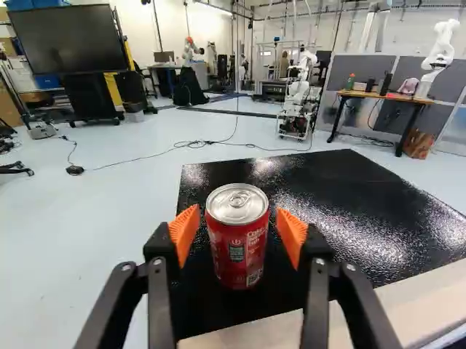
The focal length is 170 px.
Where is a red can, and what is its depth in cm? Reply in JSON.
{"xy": [237, 206], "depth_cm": 16.7}
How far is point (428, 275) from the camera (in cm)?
20.0
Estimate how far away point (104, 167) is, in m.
2.041
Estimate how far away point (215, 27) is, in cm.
647.8
